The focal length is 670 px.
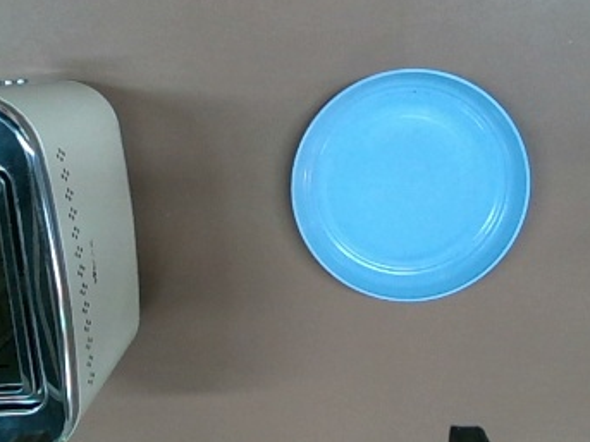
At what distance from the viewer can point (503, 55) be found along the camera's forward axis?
21.67 inches

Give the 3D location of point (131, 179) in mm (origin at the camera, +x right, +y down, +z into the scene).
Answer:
(-143, -37, 585)

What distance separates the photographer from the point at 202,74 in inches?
22.09

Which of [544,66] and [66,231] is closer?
[66,231]

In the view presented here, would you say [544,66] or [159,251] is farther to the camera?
[159,251]

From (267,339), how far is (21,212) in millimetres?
280

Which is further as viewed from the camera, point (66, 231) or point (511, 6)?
point (511, 6)

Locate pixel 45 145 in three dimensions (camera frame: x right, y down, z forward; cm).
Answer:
(-15.5, -4.7, 41.1)

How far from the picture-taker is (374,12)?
545mm

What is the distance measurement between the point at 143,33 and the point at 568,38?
1.166ft

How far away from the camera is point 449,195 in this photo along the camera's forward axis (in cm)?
57.1

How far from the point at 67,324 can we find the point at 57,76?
0.238 m

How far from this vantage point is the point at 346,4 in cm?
54.4

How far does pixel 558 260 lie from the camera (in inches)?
23.35

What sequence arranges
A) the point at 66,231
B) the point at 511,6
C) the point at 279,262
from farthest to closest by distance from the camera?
1. the point at 279,262
2. the point at 511,6
3. the point at 66,231

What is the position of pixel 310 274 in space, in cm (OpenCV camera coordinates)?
(1.4, 4.7, 60.3)

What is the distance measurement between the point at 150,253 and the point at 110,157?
0.359 feet

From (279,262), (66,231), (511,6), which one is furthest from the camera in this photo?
(279,262)

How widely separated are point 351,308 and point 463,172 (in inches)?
6.21

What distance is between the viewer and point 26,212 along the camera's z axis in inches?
16.02

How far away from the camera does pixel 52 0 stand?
549 mm

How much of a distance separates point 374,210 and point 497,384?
0.675 feet

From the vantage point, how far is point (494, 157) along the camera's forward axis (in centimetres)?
55.8
